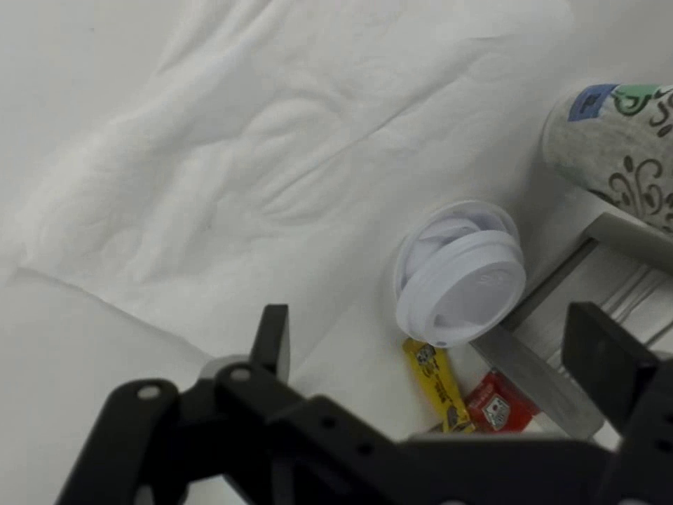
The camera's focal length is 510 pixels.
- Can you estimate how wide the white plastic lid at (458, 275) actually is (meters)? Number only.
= 0.077
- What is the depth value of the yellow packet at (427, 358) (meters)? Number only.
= 0.361
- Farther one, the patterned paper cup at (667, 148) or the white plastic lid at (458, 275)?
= white plastic lid
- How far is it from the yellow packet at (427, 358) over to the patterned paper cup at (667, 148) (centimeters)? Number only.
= 19.4
